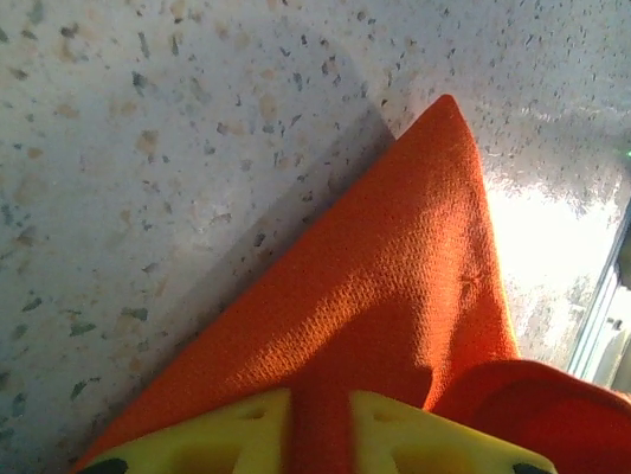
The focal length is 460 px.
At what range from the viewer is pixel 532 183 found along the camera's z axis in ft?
0.625

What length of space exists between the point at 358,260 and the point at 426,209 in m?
0.024

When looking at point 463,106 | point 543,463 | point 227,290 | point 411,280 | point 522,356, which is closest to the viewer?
point 543,463

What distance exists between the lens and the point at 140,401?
0.252 ft

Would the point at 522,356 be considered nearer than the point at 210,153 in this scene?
No

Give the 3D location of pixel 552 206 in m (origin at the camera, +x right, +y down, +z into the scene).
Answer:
(0.111, -0.014, 0.215)

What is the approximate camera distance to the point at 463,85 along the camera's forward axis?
0.135 m

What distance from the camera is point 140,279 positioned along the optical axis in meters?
0.076

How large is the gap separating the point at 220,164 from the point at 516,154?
131 millimetres

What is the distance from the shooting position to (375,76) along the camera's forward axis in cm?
10.7

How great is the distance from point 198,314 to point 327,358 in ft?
0.097

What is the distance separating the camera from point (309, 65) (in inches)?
3.62

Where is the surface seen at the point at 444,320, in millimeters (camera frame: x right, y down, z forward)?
(35, 23, 126)

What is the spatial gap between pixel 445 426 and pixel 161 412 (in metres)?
0.047

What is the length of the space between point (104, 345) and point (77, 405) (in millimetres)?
10

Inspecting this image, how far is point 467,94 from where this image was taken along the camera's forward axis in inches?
5.43

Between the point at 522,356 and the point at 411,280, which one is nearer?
the point at 411,280

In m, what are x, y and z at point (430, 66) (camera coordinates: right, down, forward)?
(0.030, -0.044, 0.121)

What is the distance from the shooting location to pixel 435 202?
0.113 meters

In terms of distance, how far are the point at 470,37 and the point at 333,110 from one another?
6.0 centimetres

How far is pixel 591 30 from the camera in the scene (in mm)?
201

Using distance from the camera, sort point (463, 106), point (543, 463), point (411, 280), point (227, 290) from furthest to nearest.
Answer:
1. point (463, 106)
2. point (411, 280)
3. point (227, 290)
4. point (543, 463)

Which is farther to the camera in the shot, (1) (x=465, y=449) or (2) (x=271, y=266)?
(2) (x=271, y=266)
